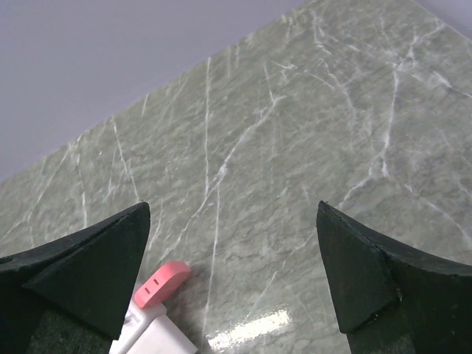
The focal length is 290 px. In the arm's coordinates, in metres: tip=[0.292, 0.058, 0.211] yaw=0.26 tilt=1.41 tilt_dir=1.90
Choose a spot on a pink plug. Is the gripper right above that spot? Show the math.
Pink plug: at (172, 274)
Spot straight below the gripper: (316, 280)
Error right in the image ≈ -0.140 m
Error up in the image ≈ 0.004 m
Image right, in the arm's axes = (cos(yaw), sin(yaw)) = (cos(0.26), sin(0.26)) = (0.966, 0.257)
Image up, in the arm's axes = (-sin(yaw), cos(yaw)) = (-0.257, 0.966)
Move = error right * image right + error up * image up = -0.140 * (0.966, 0.257) + 0.004 * (-0.257, 0.966) = (-0.136, -0.032) m
Goal = tip + move = (0.292, 0.058) + (-0.136, -0.032) = (0.156, 0.026) m
Length of the move = sqrt((-0.136)^2 + (-0.032)^2) = 0.140 m
Lined up (within 0.02 m)? 0.140 >= 0.02, so no
